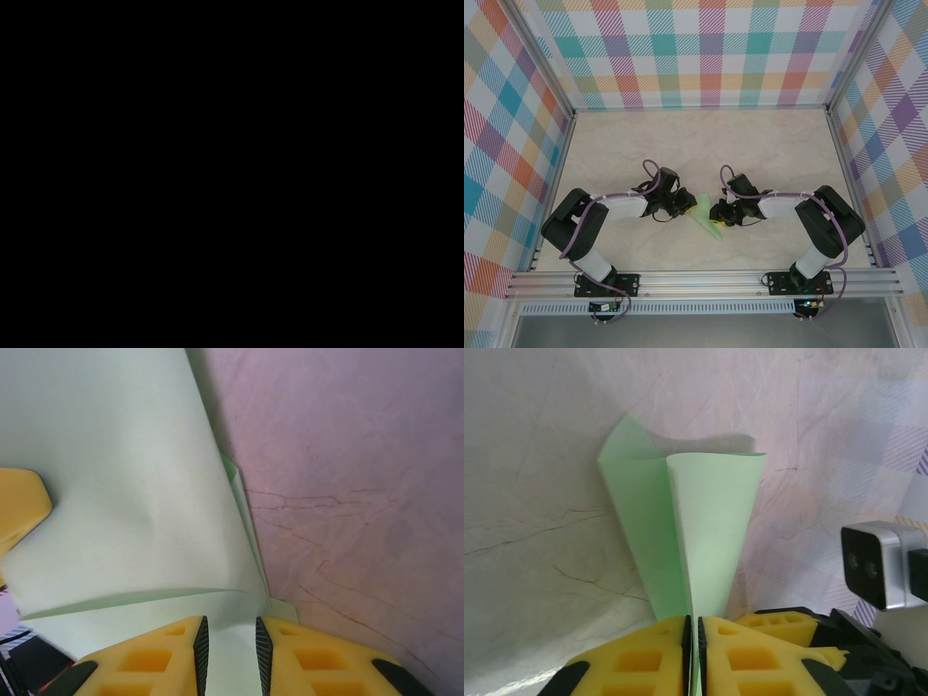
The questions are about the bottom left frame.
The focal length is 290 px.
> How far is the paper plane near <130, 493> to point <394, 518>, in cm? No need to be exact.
~8cm
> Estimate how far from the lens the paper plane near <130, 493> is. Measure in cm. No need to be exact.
~10cm
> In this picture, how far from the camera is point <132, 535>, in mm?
~104mm
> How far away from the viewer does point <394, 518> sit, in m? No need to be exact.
~0.05m
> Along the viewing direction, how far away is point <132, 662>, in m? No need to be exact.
~0.07m
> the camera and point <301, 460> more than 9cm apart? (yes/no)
no
